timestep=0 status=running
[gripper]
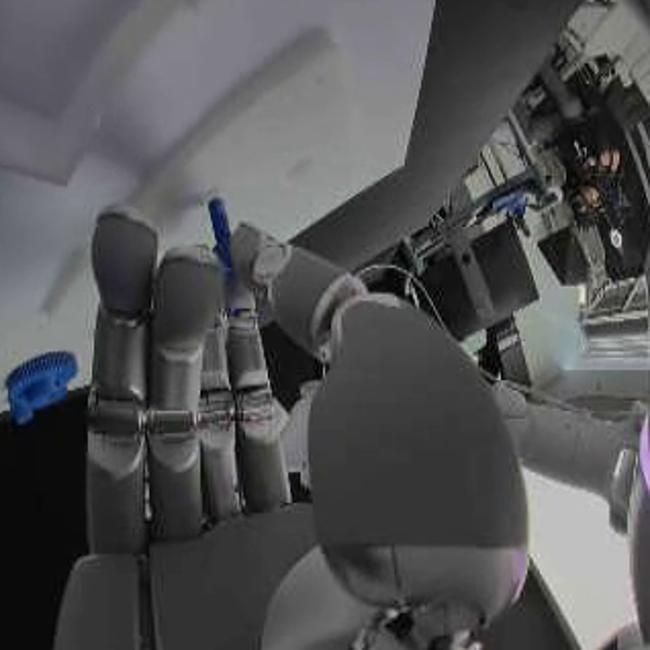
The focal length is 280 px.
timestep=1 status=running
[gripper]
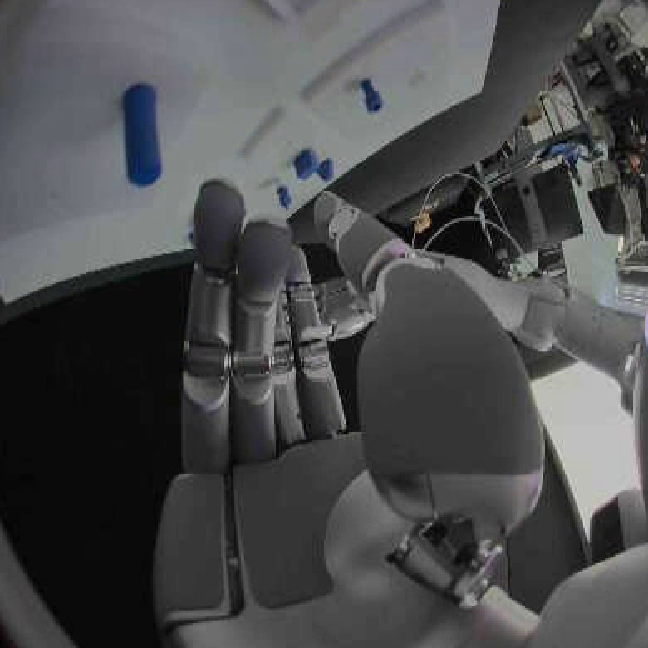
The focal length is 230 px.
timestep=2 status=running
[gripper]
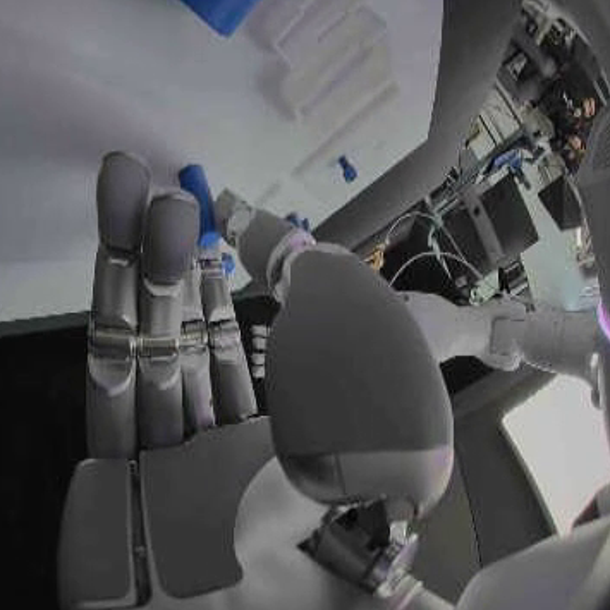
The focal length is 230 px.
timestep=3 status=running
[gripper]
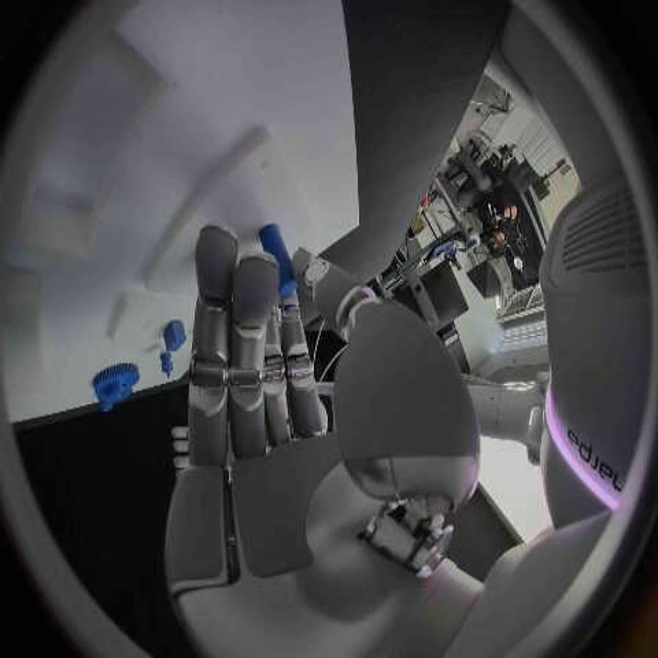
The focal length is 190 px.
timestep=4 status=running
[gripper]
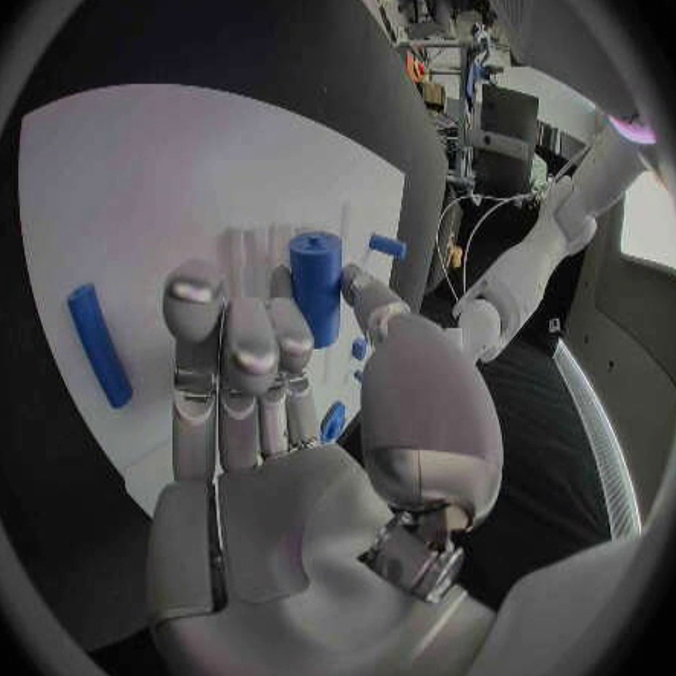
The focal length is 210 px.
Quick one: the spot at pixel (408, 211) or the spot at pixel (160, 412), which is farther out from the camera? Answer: the spot at pixel (408, 211)
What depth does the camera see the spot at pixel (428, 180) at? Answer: 38.3 cm
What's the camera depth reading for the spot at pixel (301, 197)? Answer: 13.9 cm
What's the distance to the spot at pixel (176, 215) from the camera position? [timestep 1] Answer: 19.0 cm
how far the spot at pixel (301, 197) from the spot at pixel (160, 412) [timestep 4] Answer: 15.7 cm
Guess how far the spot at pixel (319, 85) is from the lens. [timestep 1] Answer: 12.3 cm
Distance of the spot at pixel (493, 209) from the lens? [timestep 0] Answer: 103.2 cm
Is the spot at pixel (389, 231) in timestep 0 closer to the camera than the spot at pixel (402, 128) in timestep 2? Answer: no
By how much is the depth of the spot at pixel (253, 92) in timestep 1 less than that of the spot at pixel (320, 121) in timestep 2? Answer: 4.5 cm
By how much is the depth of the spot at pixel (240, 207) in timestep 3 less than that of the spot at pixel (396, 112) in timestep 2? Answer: 9.1 cm
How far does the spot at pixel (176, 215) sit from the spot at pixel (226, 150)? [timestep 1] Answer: 8.6 cm
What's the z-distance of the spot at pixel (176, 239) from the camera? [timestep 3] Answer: 8.4 cm
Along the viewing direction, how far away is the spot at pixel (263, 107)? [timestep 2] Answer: 11.7 cm
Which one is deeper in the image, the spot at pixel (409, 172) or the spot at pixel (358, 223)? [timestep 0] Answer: the spot at pixel (358, 223)
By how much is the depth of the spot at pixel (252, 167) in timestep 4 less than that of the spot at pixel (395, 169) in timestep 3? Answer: 5.4 cm
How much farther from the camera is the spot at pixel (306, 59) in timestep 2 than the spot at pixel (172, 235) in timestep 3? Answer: 2.2 cm
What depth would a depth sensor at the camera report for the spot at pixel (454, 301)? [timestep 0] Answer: 115.7 cm
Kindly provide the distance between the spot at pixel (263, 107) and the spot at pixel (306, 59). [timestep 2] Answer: 3.5 cm
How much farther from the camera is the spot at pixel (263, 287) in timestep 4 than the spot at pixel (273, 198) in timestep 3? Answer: 2.8 cm
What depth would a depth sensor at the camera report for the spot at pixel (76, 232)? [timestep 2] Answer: 9.7 cm
